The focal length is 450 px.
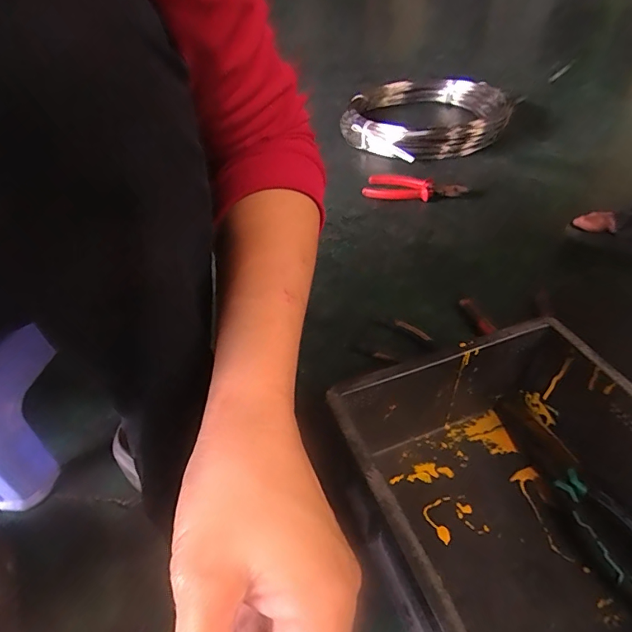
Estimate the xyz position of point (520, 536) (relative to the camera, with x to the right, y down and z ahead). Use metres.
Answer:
(0.187, 0.200, 0.407)

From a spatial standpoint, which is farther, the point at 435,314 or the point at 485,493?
the point at 435,314

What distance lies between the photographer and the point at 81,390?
54.6cm

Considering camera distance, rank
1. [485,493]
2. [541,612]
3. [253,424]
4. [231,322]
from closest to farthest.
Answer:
[253,424] < [231,322] < [541,612] < [485,493]

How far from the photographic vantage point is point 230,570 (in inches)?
5.64

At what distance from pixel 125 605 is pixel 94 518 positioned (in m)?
0.10

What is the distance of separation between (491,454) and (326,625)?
37.0 cm

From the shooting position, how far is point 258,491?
0.495 feet

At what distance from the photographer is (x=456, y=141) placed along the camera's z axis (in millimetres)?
951

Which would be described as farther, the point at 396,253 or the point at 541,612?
the point at 396,253

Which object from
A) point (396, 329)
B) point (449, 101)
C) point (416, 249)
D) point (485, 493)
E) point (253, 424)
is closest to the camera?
point (253, 424)

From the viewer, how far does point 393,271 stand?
71.4 cm

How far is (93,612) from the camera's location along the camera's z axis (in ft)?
1.25

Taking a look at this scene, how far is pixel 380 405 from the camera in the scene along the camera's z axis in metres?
0.42

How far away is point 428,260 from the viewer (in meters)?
0.72

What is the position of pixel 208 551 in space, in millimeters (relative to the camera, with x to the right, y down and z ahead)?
(-35, 76, 144)

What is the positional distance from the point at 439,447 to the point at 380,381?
0.435ft

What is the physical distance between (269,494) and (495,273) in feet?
2.07

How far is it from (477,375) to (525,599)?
0.19 meters

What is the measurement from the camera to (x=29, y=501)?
1.491 feet

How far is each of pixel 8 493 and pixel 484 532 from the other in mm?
462

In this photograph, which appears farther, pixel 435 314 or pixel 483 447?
pixel 435 314

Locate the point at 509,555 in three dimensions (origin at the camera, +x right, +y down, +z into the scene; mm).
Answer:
(171, 212, 395)
